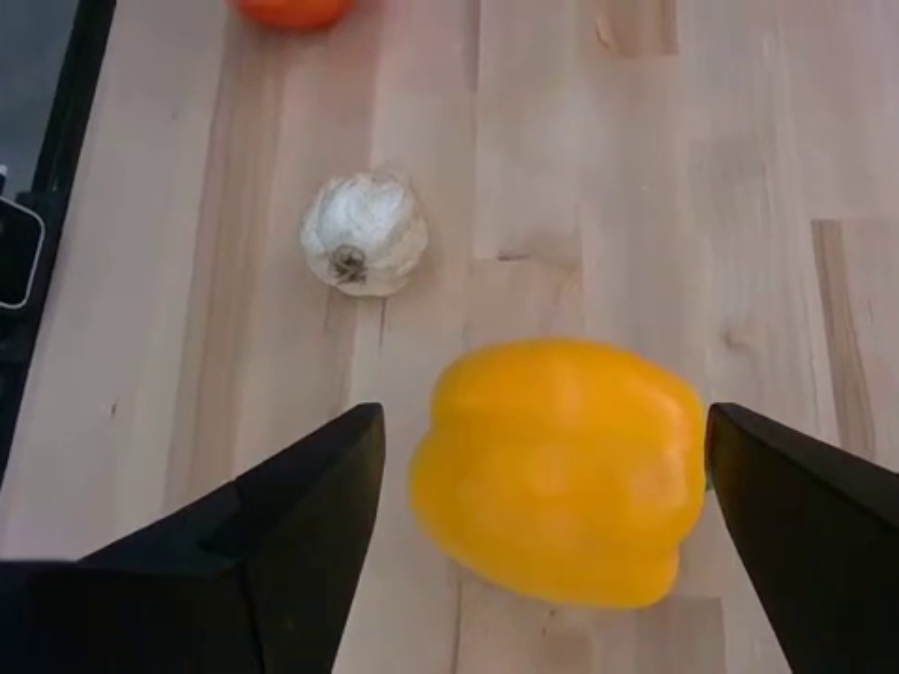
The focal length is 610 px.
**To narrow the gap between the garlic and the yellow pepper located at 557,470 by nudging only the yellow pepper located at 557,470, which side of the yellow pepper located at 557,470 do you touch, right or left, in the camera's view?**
right

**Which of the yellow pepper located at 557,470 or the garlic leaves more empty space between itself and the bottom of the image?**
the garlic

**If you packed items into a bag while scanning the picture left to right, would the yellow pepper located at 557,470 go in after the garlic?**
yes

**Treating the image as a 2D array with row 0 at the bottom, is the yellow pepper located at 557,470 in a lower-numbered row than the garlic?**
yes

